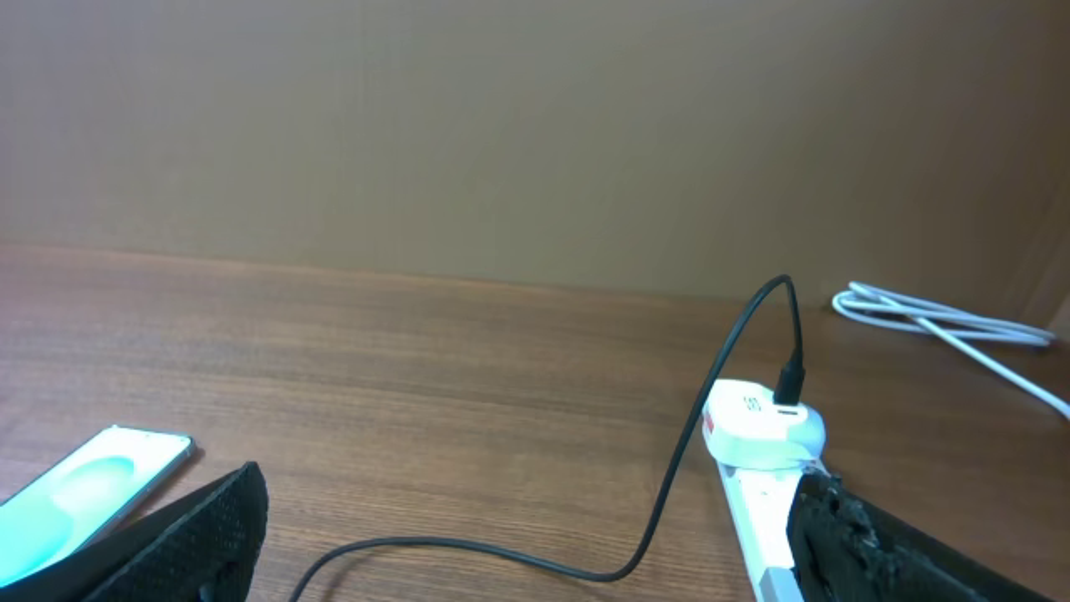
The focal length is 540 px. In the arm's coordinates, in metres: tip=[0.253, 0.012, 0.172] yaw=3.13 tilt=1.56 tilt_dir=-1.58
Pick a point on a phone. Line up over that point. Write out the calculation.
Phone: pixel (64, 510)
Spot straight below the gripper: below the image
Offset right in the image ≈ -0.254 m
Offset up in the image ≈ 0.149 m
Image right, in the arm's axes = (cos(yaw), sin(yaw)) = (cos(3.13), sin(3.13)) = (-1.000, 0.012)
Image up, in the arm's axes = (-sin(yaw), cos(yaw)) = (-0.012, -1.000)
Move = offset right × image right + offset up × image up = -0.254 × (-1.000, 0.012) + 0.149 × (-0.012, -1.000) = (0.252, -0.152) m
New position = tip + move = (0.253, 0.012) + (0.252, -0.152) = (0.505, -0.140) m
Length of the move = √(0.252² + (-0.152)²) = 0.294 m
Lined up already (within 0.02 m)? 0.294 ≥ 0.02, so no
